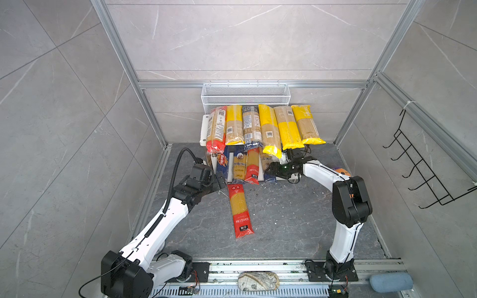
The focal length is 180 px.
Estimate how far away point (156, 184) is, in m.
1.046
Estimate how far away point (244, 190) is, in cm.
99.4
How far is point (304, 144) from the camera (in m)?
0.722
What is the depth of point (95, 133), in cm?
69.2
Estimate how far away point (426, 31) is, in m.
0.676
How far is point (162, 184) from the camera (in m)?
1.033
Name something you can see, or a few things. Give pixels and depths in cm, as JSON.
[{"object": "black wire hook rack", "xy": [442, 197], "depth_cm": 59.4}]
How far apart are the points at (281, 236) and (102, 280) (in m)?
0.671
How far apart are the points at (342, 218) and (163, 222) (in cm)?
50.4
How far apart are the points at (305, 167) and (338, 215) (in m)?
0.209
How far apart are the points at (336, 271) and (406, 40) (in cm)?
97.6
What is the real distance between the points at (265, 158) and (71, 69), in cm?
86.6
